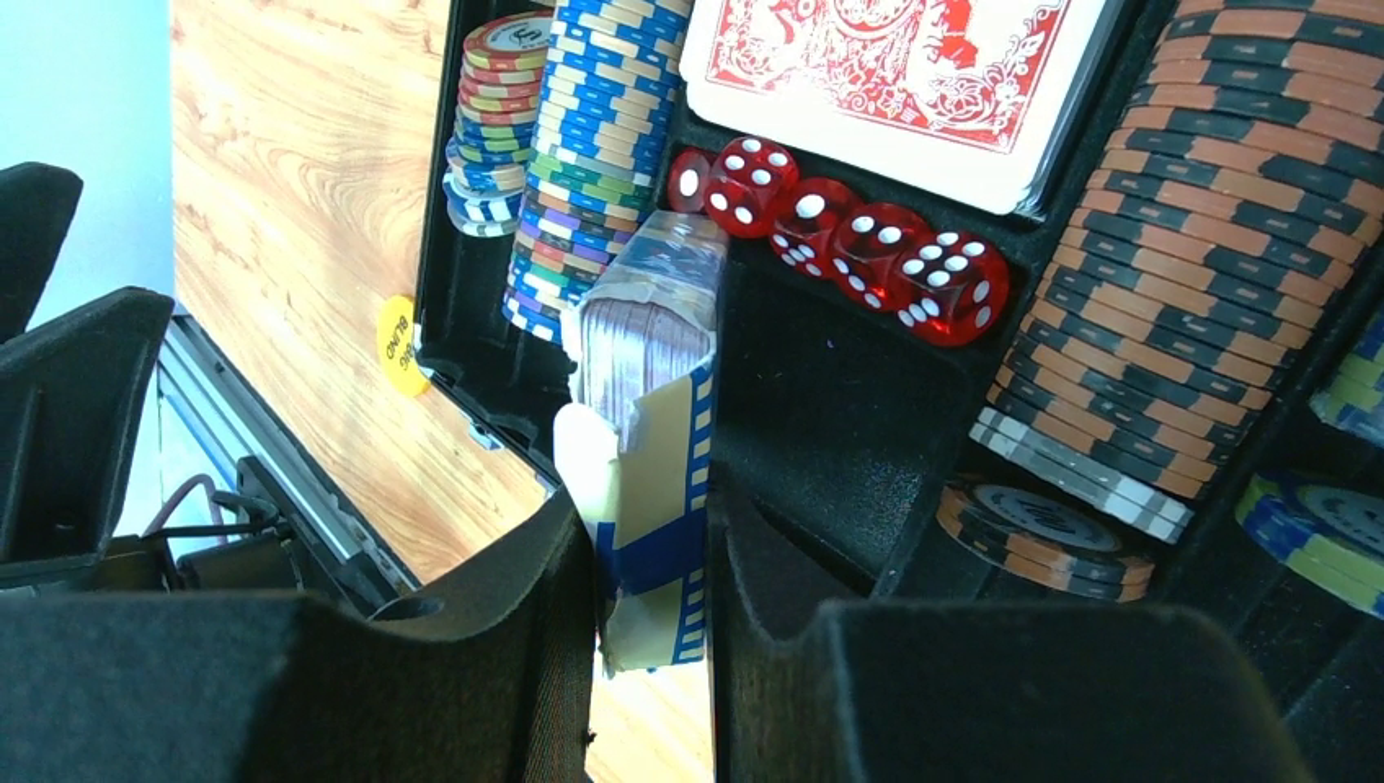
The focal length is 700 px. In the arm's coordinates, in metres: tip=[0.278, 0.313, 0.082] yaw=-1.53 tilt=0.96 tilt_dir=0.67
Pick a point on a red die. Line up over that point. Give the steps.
Red die: pixel (756, 170)
Going straight down, the gripper lands at: (807, 433)
Gap right in the picture: about -0.002 m
Gap up in the picture: about 0.069 m
Picture right, in the arm's axes = (cos(yaw), sin(yaw)) = (cos(-1.53), sin(-1.53)) = (0.041, -0.999)
Picture up, in the arm's axes = (-sin(yaw), cos(yaw)) = (0.999, 0.041)
Move = gap right * picture right + gap up * picture up = -0.002 * (0.041, -0.999) + 0.069 * (0.999, 0.041) = (0.069, 0.005) m
Goal = tip + move = (0.278, 0.313) + (0.069, 0.005) = (0.347, 0.318) m
Length of the move = sqrt(0.069^2 + 0.005^2) = 0.069 m
Lined up before the move (within 0.02 m)? 0.069 >= 0.02, so no
